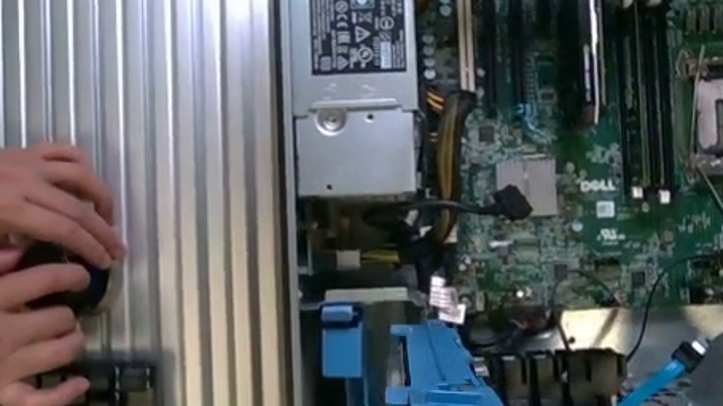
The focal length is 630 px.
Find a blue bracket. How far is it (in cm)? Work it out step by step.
Position in the image: (344, 347)
Endpoints: (324, 374), (367, 370)
Size in pixels = sqrt((367 - 324)^2 + (374 - 370)^2) = 43 px
True size ≈ 2.3 cm
Distance = focal length * true size / size in pixels = 630 * 2.3 / 43 = 33.7 cm
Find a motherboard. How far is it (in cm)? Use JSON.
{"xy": [701, 164], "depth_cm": 46.9}
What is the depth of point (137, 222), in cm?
50.8
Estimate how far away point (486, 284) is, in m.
0.48
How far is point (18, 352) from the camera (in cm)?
40.7
